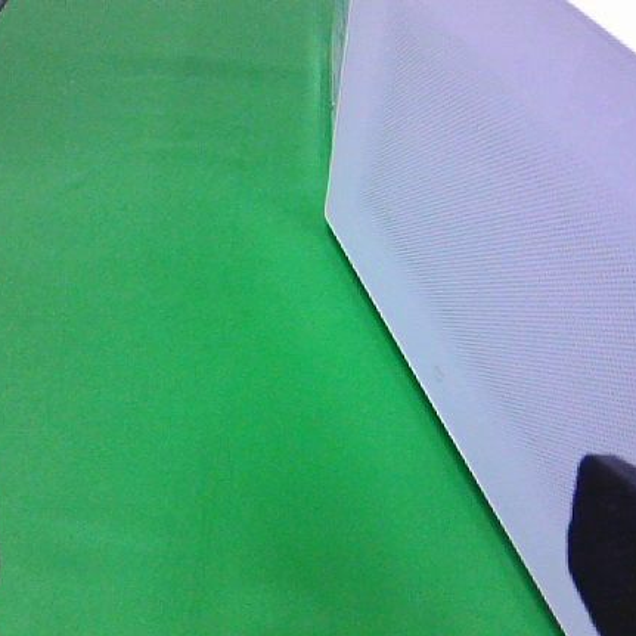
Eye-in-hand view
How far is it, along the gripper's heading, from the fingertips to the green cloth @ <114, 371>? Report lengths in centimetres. 31.9 cm
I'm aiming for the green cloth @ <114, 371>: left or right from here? Left
